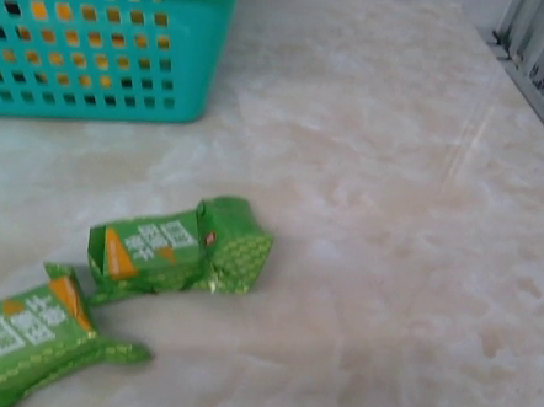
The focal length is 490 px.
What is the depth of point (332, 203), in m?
0.272
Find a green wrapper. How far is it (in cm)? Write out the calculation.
Position in the image: (212, 248)
Edges: (89, 255), (272, 241)
Size in the image = √((272 − 89)² + (255 − 241)²) = 184 px
Actual size ≈ 7.9 cm
Distance = focal length × actual size / size in the image = 490 × 7.9 / 184 = 21.0 cm
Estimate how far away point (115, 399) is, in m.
0.184
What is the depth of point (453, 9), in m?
0.478
